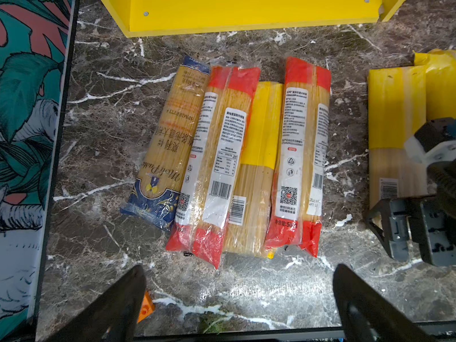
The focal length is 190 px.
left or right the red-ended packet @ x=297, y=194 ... right
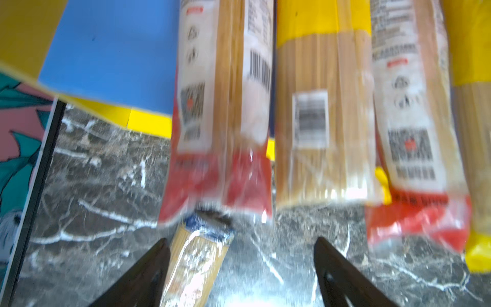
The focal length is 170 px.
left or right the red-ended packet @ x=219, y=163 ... left
